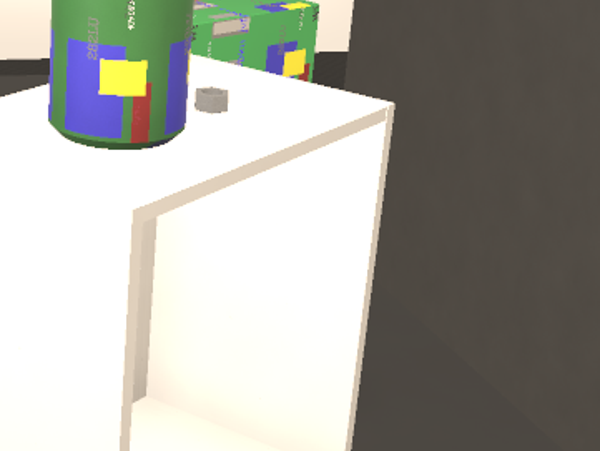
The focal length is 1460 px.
depth reading for the jar at column 122, row 5: 74.6 cm
closer: the nut at column 211, row 100 or the spot at pixel column 213, row 431: the nut at column 211, row 100
the spot at pixel column 263, row 337 depth (from camera): 100.0 cm
the spot at pixel column 128, row 426 distance to camera: 74.3 cm
more remote of the spot at pixel column 469, row 215 and the spot at pixel column 218, row 287: the spot at pixel column 469, row 215
the spot at pixel column 4, row 163 distance to camera: 74.0 cm
the spot at pixel column 378, row 375 camera depth: 116.5 cm
straight-line distance the spot at pixel column 263, row 337 to the spot at pixel column 4, row 163: 30.9 cm
